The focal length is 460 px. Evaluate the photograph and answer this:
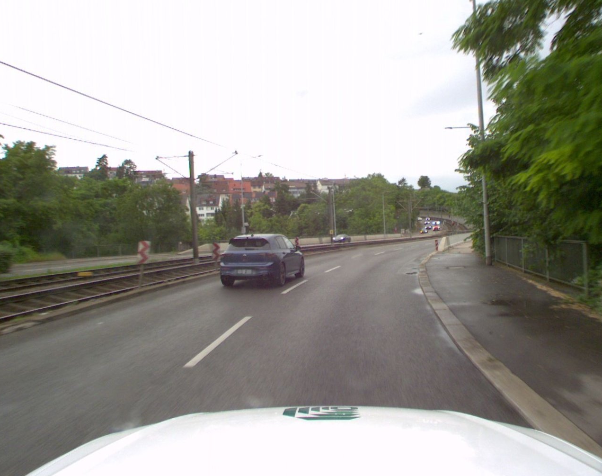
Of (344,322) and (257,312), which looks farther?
(257,312)

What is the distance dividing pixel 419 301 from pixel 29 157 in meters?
37.7

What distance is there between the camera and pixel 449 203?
1922 cm

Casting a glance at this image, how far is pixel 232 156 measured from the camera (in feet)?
74.7

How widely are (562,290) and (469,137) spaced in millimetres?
9502

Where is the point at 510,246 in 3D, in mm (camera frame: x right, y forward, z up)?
(6634, 14244, -275)

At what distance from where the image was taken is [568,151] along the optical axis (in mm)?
5761

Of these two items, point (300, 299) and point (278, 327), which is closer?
point (278, 327)

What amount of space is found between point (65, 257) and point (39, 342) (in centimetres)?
3052

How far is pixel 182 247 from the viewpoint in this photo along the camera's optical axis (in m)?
47.5

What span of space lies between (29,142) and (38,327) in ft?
124

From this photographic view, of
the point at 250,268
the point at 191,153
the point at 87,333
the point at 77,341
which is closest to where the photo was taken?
the point at 77,341

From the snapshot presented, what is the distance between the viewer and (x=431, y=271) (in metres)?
14.7

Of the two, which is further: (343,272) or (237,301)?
(343,272)

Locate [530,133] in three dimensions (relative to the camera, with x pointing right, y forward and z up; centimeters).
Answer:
(362, 709, 162)

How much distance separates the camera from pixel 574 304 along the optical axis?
25.6 feet

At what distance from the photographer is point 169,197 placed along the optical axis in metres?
46.5

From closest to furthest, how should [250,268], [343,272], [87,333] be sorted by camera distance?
1. [87,333]
2. [250,268]
3. [343,272]

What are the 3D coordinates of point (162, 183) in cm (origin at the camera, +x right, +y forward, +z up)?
(-1298, 4371, 513)

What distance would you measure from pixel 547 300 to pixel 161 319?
278 inches

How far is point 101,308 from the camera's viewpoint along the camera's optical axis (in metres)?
9.39

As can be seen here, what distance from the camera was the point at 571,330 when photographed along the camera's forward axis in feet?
19.9

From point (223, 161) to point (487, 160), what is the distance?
1563cm
